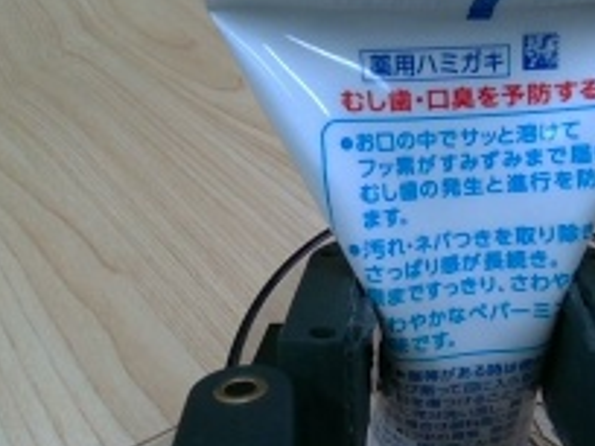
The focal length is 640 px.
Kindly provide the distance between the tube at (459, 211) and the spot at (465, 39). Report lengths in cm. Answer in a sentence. The tube at (459, 211) and the spot at (465, 39) sit about 2.1 centimeters from each other.
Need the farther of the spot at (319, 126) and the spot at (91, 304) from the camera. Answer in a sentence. Of the spot at (319, 126) and the spot at (91, 304), the one with the larger depth is the spot at (91, 304).
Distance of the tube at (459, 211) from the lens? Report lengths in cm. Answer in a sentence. The distance from the camera to the tube at (459, 211) is 8.0 centimeters.
